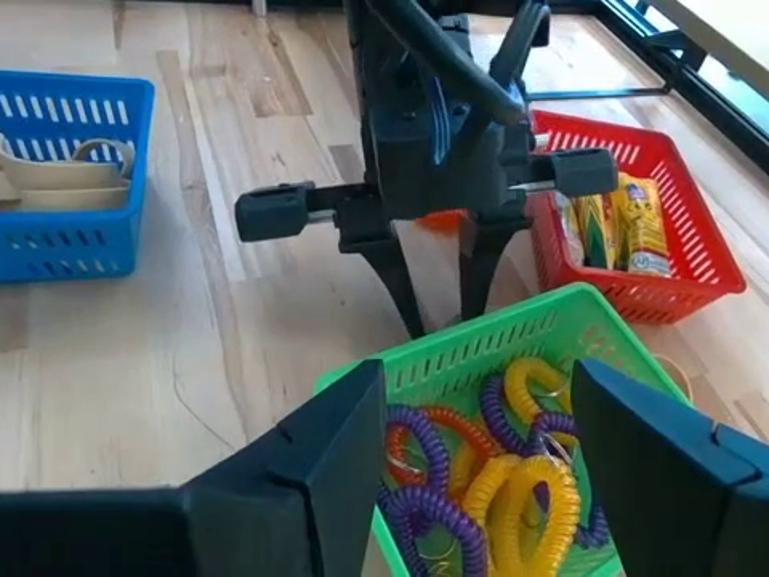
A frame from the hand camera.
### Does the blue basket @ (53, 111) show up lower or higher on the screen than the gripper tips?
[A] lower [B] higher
[B] higher

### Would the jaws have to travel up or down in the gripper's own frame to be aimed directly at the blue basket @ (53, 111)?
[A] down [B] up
[B] up

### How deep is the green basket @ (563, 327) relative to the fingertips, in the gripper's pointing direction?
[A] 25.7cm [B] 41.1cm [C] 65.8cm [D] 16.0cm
[D] 16.0cm

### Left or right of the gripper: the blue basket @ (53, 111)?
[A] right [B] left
[B] left

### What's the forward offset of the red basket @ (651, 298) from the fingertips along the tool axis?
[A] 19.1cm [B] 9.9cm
[A] 19.1cm

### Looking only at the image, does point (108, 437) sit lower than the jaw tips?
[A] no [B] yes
[B] yes

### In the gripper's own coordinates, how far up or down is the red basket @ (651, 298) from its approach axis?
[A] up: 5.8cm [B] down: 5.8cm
[B] down: 5.8cm

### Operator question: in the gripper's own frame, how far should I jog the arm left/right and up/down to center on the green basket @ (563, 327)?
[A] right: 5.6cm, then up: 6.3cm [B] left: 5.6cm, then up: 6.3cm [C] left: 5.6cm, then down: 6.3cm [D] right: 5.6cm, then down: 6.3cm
[D] right: 5.6cm, then down: 6.3cm

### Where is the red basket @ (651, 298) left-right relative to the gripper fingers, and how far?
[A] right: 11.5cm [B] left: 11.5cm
[A] right: 11.5cm

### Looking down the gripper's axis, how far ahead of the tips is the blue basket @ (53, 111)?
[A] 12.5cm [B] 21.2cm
[B] 21.2cm

